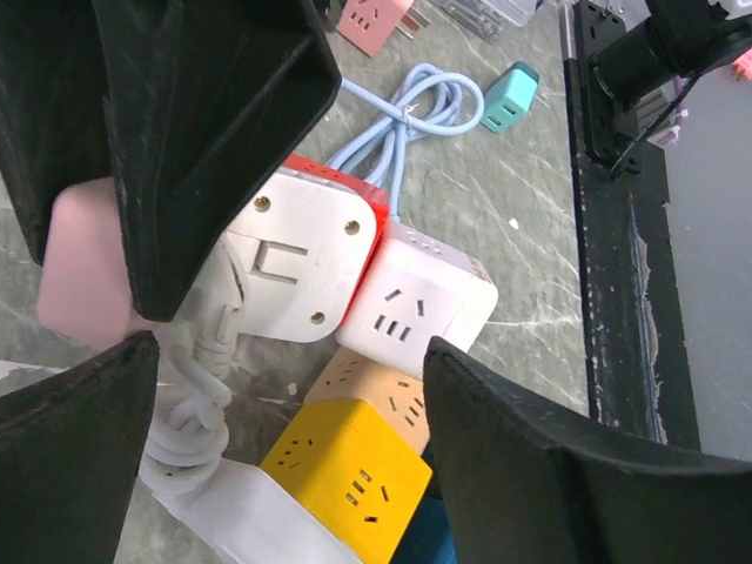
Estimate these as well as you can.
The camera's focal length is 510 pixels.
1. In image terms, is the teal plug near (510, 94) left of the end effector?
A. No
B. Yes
A
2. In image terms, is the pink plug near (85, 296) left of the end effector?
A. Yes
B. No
A
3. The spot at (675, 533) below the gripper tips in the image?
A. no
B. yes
B
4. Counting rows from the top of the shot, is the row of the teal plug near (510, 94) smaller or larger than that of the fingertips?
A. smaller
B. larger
A
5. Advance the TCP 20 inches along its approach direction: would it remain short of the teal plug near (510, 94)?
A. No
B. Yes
A
